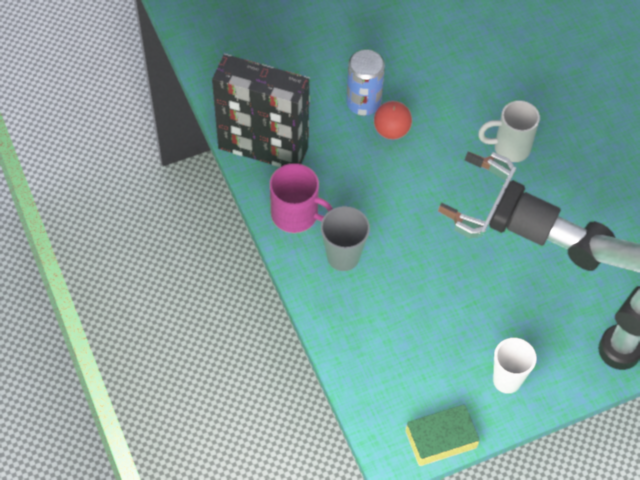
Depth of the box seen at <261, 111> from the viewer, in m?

The depth is 2.28 meters.

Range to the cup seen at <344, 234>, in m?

Approximately 2.31 meters.

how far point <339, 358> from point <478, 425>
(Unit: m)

Roughly 0.26 meters.

